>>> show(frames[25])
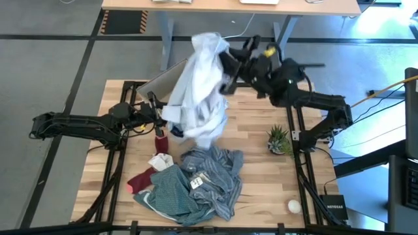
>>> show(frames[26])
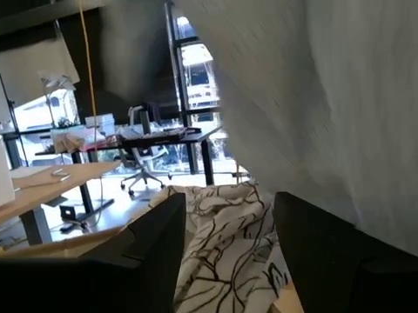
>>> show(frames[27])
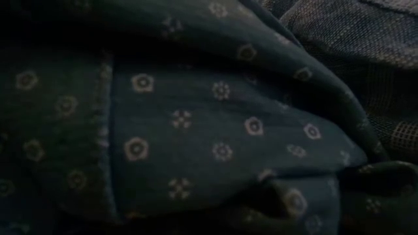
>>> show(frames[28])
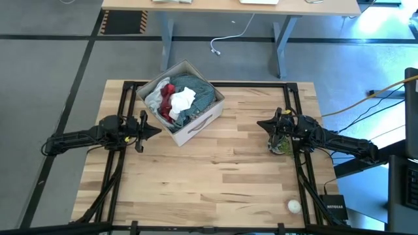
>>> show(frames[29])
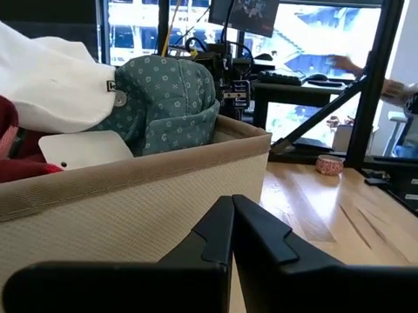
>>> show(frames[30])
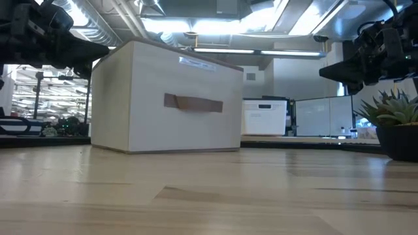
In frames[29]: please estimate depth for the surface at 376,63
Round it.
0.7 m
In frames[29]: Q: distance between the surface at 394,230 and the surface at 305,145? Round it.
0.5 m
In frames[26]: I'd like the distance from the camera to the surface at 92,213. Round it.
2.9 m
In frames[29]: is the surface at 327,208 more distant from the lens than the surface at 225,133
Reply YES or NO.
YES
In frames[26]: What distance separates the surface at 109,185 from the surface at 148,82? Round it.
1.4 m
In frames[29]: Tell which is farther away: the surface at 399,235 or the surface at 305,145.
The surface at 305,145
